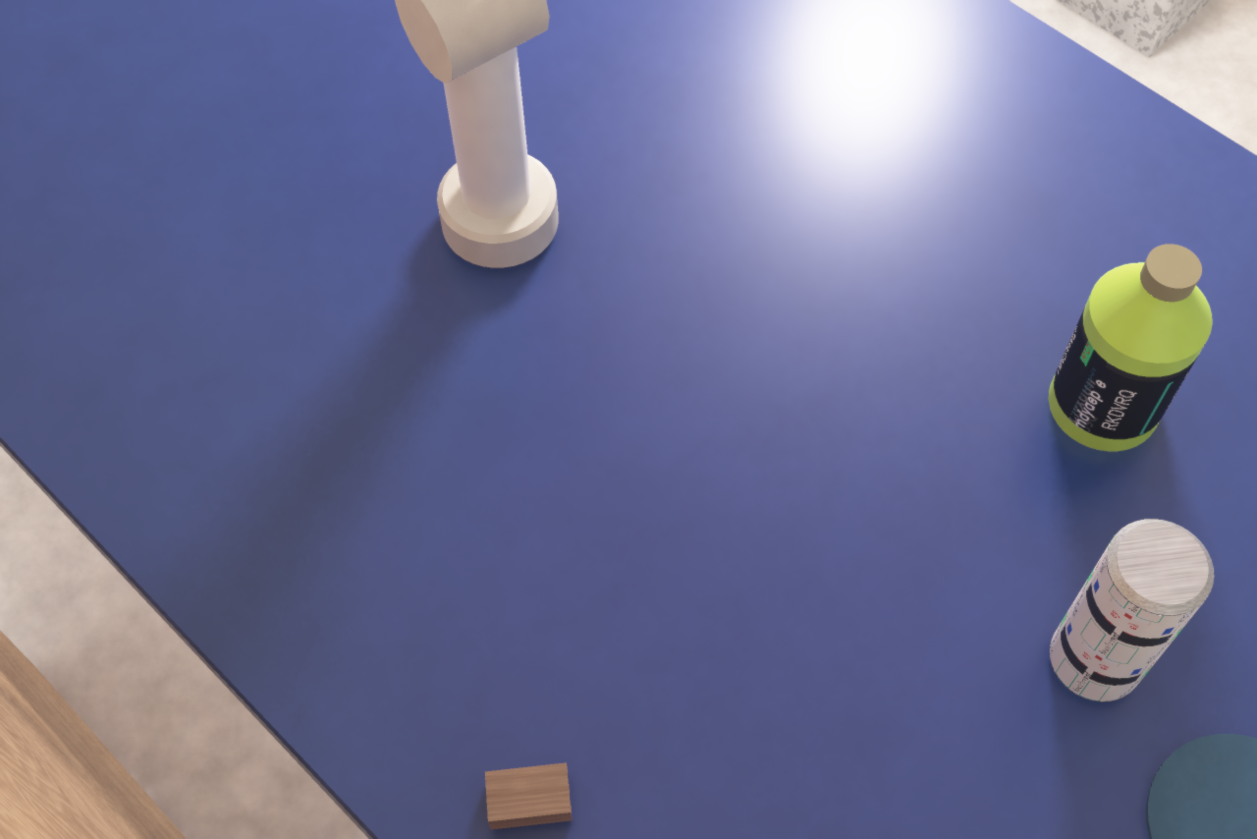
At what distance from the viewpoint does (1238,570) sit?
0.908 m

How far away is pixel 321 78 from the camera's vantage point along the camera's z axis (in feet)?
3.639

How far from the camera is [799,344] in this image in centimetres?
99.1

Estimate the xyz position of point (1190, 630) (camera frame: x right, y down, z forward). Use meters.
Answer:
(0.328, 0.123, 0.889)

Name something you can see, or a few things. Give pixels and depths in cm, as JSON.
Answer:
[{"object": "bottle", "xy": [1131, 350], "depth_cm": 86.1}, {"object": "can", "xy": [1130, 609], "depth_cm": 76.3}]

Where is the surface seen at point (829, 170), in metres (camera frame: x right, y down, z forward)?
(0.140, -0.173, 1.062)

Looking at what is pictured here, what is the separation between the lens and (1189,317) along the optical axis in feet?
2.800

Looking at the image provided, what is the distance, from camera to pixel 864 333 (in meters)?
0.994

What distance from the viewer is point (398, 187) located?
105.8cm

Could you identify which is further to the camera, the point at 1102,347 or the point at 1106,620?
the point at 1102,347

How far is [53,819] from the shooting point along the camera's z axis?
0.474 m

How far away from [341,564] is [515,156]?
0.901 feet

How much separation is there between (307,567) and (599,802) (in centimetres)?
22.7

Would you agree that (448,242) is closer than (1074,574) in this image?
No

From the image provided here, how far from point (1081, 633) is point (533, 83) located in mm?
554

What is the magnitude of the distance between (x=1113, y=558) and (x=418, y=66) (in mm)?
621

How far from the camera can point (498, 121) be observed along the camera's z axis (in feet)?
3.020

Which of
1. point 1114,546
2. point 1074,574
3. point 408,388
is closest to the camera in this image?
point 1114,546
